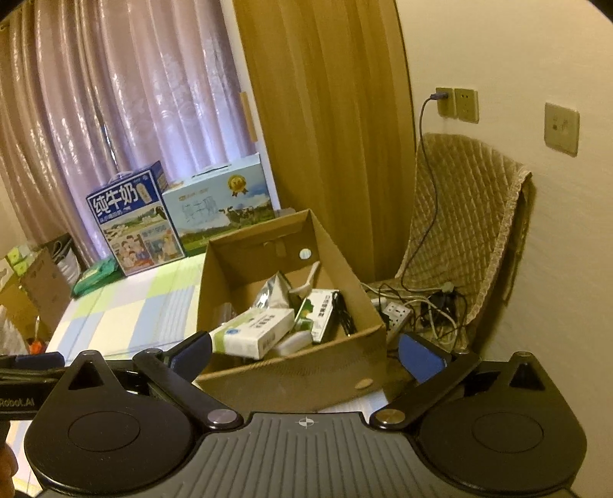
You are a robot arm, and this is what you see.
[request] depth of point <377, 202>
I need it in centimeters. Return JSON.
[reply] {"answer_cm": 97.0}
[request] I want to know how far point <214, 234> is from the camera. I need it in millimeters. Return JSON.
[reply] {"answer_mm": 752}
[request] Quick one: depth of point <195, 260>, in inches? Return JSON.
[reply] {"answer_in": 29.6}
